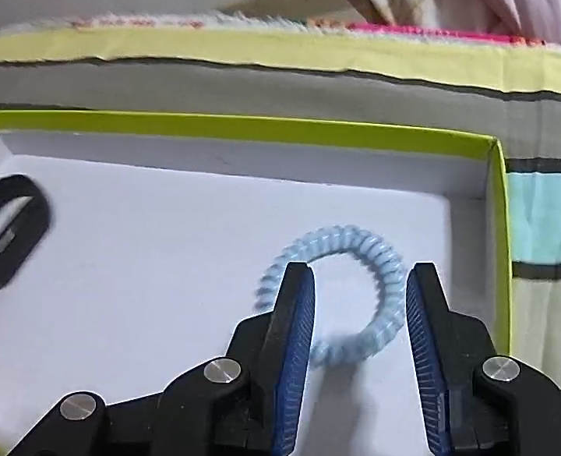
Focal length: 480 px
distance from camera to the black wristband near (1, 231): 20.6 centimeters.
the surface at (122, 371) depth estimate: 17.2 centimeters.
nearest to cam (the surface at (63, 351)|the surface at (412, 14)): The surface at (63, 351).
